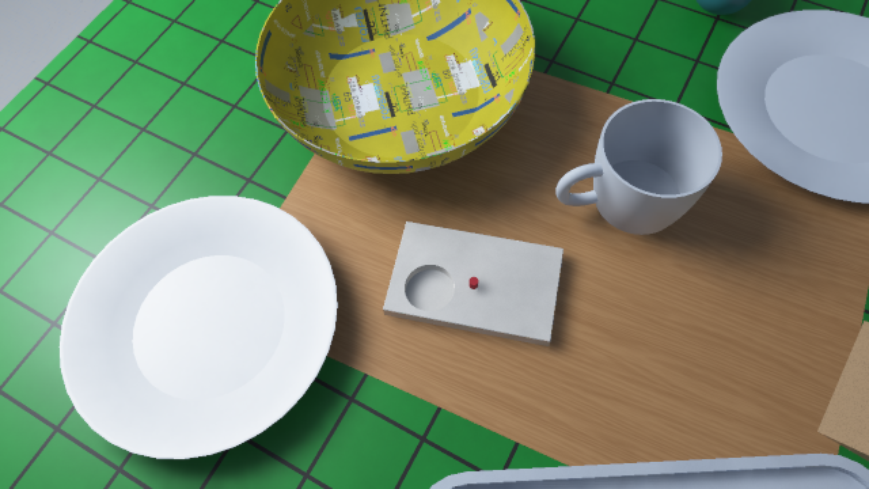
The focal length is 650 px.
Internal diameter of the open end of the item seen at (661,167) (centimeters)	8.1
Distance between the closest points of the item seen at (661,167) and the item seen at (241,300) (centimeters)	17.9
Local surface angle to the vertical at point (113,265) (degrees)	61
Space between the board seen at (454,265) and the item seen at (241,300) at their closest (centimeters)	3.4
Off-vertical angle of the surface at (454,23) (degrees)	51
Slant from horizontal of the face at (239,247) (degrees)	22
